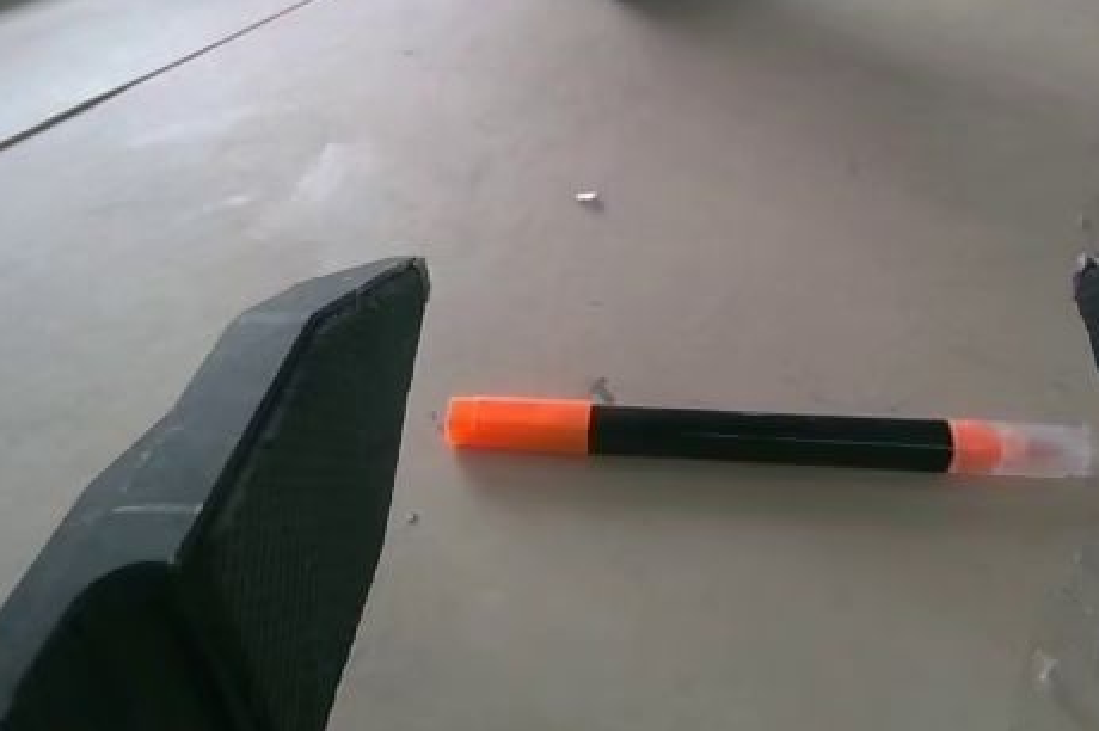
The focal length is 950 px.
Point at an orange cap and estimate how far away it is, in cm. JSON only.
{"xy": [488, 424], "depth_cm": 21.2}
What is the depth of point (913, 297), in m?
0.254
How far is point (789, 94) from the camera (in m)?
0.328
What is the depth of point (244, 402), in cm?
6.7
